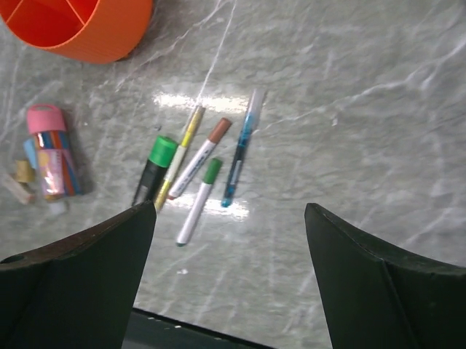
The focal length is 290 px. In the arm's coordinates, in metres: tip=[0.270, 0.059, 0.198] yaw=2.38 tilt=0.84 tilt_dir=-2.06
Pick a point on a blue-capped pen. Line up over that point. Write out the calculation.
Blue-capped pen: pixel (253, 112)
Spot straight below the gripper: (283, 177)
Offset right in the image: about -0.034 m
Offset up in the image: about 0.074 m
Image right, in the arm's axes = (cos(yaw), sin(yaw)) = (cos(2.38), sin(2.38)) = (-0.724, 0.690)
Image up, in the arm's axes = (-sin(yaw), cos(yaw)) = (-0.690, -0.724)
Move = offset right * image right + offset up * image up = -0.034 * (-0.724, 0.690) + 0.074 * (-0.690, -0.724) = (-0.026, -0.077) m
New position = tip + move = (0.270, 0.059) + (-0.026, -0.077) = (0.244, -0.018) m
Length of the move = sqrt((-0.026)^2 + (-0.077)^2) = 0.081 m
Lined up before the move (within 0.02 m)? 0.081 >= 0.02, so no
